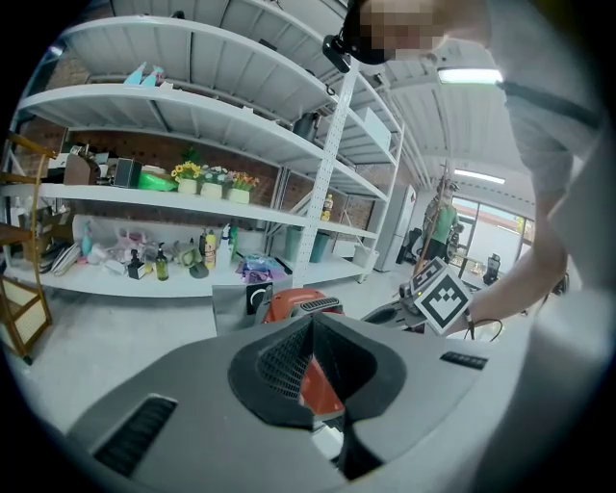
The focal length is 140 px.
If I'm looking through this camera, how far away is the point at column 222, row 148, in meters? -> 0.9 metres
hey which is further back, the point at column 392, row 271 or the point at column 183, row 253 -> The point at column 392, row 271
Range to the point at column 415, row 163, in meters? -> 2.8 metres
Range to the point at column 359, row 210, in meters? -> 2.3 metres
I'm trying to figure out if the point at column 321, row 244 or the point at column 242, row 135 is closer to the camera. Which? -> The point at column 242, row 135
